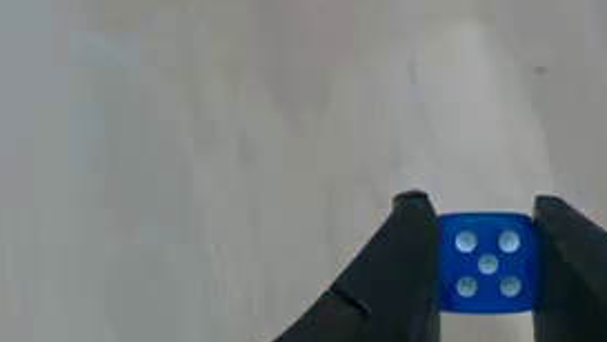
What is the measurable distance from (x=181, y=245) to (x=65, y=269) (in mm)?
40

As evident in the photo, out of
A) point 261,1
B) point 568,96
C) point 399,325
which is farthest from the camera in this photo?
point 261,1

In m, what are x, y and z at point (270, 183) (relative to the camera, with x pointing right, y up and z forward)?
(-0.011, -0.004, 0.262)

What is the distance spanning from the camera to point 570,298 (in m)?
0.079

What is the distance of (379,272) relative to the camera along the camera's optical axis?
0.080m

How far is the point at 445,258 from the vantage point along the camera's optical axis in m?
0.095

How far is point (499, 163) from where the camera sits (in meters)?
0.251

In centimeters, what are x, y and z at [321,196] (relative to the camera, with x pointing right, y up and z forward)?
(0.7, -0.9, 25.8)

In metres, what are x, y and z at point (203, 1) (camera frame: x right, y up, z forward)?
(-0.037, 0.065, 0.281)

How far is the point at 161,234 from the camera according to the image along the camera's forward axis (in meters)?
0.264

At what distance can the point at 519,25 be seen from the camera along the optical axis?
0.854 ft

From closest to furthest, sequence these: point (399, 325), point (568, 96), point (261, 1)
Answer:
point (399, 325)
point (568, 96)
point (261, 1)

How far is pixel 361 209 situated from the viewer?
0.836 feet

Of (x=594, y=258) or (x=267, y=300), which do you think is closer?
(x=594, y=258)

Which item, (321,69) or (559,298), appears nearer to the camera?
(559,298)

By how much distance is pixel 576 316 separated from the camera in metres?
0.078

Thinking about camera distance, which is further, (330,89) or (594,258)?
(330,89)

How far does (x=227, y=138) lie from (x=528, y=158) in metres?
0.108

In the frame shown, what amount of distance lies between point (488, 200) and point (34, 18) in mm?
183

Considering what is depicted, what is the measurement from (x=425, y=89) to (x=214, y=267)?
97 mm

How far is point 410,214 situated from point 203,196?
0.174m

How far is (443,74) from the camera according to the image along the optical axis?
0.856 feet

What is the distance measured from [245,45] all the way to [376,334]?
0.718 feet
